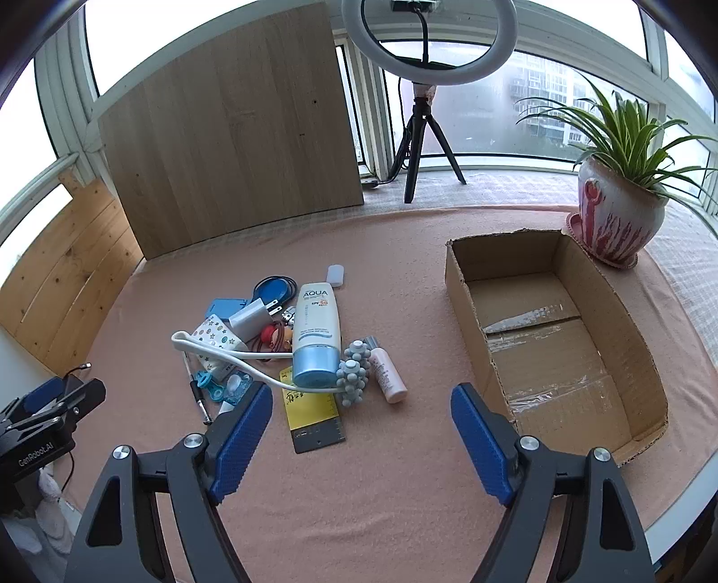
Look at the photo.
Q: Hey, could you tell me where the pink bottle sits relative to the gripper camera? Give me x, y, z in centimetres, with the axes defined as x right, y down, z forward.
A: (2.5, 5.6, 24.1)
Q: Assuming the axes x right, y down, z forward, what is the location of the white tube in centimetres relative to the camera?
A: (-4.2, 2.1, 25.4)
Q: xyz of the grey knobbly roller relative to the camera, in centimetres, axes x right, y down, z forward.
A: (-0.5, 4.9, 22.0)
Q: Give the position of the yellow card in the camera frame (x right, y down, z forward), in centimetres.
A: (-4.5, 9.8, 24.5)
